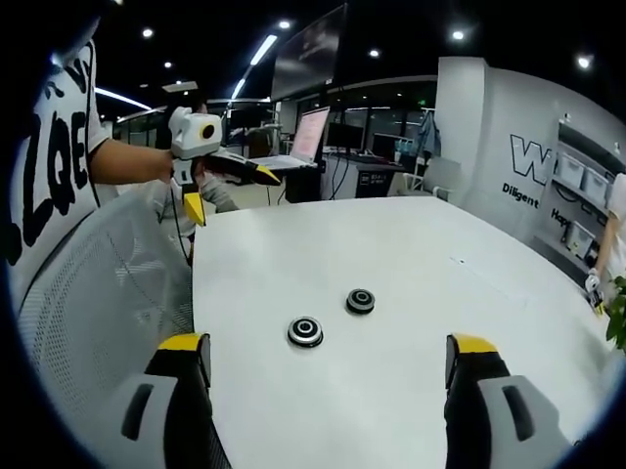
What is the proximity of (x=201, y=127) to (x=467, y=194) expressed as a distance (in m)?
1.357

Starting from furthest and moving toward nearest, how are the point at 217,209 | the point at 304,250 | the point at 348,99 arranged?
the point at 348,99
the point at 217,209
the point at 304,250

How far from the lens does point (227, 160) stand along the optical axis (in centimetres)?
28.9

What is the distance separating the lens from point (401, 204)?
2.708ft

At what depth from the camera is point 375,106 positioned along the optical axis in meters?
3.590

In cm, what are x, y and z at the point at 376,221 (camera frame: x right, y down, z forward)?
(16.5, -5.9, 62.3)

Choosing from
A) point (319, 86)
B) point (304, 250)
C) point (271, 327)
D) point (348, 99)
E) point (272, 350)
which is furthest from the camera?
point (348, 99)

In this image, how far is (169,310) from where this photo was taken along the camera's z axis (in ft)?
0.795

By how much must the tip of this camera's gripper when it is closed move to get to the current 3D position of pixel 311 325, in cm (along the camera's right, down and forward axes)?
(-1.8, 4.5, 11.9)

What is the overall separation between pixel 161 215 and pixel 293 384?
747 millimetres

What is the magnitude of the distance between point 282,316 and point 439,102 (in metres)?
2.926

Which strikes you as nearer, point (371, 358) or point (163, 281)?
point (371, 358)

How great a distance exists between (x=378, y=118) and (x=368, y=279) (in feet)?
14.118

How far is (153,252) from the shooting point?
25.2 centimetres

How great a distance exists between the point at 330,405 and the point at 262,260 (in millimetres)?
289

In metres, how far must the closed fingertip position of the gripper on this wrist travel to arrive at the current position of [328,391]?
0.118

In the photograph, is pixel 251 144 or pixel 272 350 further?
pixel 251 144

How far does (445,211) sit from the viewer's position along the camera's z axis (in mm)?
840

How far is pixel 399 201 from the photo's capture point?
856 mm

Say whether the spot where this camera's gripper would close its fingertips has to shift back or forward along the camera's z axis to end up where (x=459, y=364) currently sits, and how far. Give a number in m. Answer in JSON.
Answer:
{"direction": "back", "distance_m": 0.058}

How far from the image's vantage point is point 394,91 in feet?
10.034

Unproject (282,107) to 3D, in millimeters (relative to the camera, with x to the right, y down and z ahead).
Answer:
(-1039, -3416, 4484)

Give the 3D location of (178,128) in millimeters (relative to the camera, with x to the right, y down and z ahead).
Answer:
(-210, -164, 215)

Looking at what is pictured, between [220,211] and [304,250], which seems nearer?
[304,250]

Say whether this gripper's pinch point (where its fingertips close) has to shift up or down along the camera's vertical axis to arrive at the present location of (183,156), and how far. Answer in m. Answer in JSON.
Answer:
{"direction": "up", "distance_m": 0.182}

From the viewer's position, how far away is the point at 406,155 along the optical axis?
7.735 feet

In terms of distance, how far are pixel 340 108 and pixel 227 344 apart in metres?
5.122
